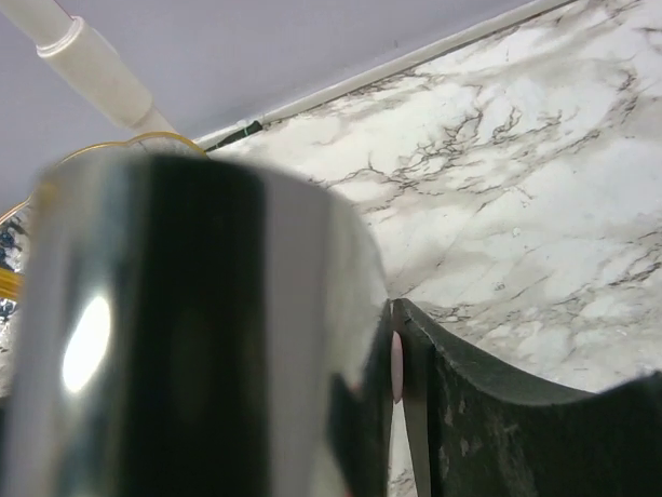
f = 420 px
Q: Estimate how far point column 83, row 77 lies from point column 354, row 179 in the physical scene. Answer in a sentence.
A: That's roughly 20.0 centimetres.
Q: Estimate how far point column 342, row 140 lies from point column 443, row 232 in the physical scene. Answer in a sentence.
A: That's roughly 12.8 centimetres.
Q: Estimate how far point column 134, row 35 lies from point column 534, row 93 in the physical scene. Answer in a sentence.
A: That's roughly 32.4 centimetres.
Q: Camera-to-point column 534, row 93 range? Tell me briefly.
A: Close to 32.4 centimetres.
Q: When you look at this picture and think about how far things are from the camera, which would you say is nearer, point column 443, row 232 or point column 342, row 140? Answer in a sentence.
A: Point column 443, row 232 is closest.
Q: For this image, determine the depth of point column 434, row 458. Tell me briefly.
A: Maybe 8.8 centimetres.
Q: checking depth order, point column 83, row 77 or point column 134, row 35 nearer the camera? Tell me briefly.
A: Looks like point column 83, row 77.
